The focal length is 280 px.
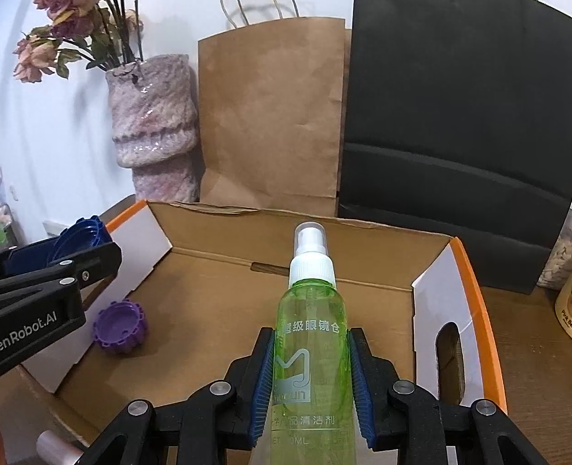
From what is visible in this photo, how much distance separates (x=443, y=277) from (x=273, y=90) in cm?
26.2

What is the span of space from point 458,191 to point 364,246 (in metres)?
0.108

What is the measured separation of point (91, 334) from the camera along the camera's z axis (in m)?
0.200

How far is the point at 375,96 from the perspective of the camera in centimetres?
22.0

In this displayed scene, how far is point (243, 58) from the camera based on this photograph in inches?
11.45

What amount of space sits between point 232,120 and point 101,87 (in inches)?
15.08

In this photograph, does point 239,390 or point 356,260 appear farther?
point 356,260

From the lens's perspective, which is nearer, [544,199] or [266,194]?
[544,199]

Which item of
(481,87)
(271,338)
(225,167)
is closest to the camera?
(271,338)

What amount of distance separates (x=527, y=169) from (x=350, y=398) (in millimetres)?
260

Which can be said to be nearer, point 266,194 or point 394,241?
point 394,241

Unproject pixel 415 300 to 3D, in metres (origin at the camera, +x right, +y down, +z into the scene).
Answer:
(0.117, 0.061, 0.229)

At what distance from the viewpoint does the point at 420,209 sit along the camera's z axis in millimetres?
251

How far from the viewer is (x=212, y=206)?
27.6 cm

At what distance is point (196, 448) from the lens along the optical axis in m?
0.048

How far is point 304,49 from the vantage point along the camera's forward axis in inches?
10.23

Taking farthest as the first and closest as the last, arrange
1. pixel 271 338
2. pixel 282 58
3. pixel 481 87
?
1. pixel 282 58
2. pixel 481 87
3. pixel 271 338

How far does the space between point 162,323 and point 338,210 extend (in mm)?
205

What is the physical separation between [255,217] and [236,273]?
0.064 m

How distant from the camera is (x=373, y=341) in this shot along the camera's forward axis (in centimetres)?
20.5

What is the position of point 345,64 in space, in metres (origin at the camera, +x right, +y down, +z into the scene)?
(0.060, -0.187, 0.264)

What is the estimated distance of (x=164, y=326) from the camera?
22.4cm

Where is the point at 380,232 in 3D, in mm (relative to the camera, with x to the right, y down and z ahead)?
(81, -1, 230)
